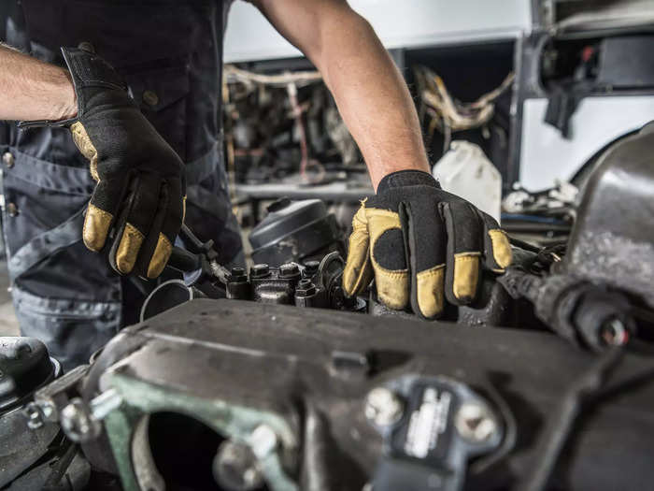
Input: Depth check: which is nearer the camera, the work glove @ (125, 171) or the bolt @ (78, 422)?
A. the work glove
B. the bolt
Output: B. the bolt
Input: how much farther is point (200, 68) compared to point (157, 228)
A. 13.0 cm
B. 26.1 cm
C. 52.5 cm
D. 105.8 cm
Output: B. 26.1 cm
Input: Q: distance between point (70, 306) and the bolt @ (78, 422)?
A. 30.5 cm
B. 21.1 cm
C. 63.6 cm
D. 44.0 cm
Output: D. 44.0 cm
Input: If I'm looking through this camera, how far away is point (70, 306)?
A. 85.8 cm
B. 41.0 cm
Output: A. 85.8 cm
